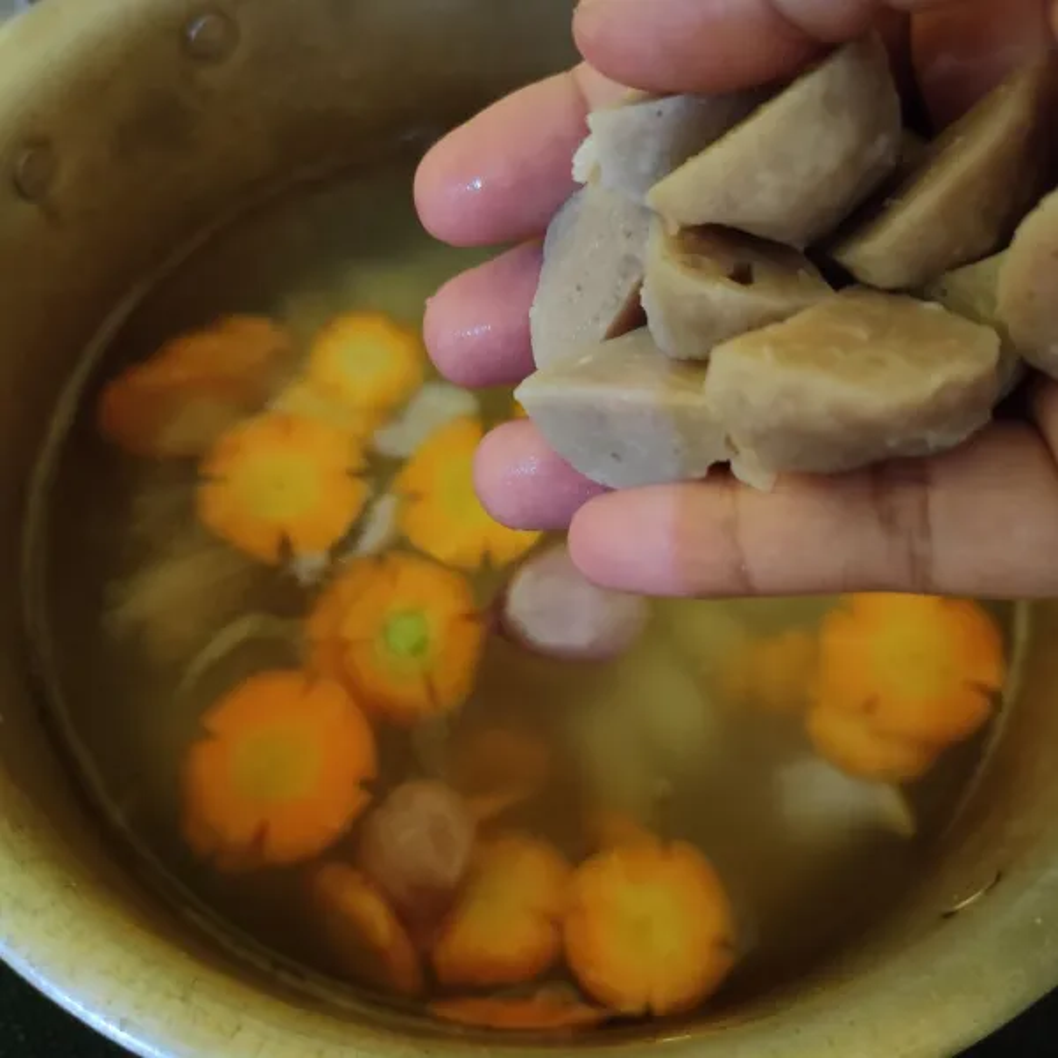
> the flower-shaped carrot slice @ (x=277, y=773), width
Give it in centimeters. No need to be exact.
Approximately 4 cm.
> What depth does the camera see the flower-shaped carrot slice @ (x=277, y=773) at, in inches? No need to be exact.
The camera is 12 in from the flower-shaped carrot slice @ (x=277, y=773).
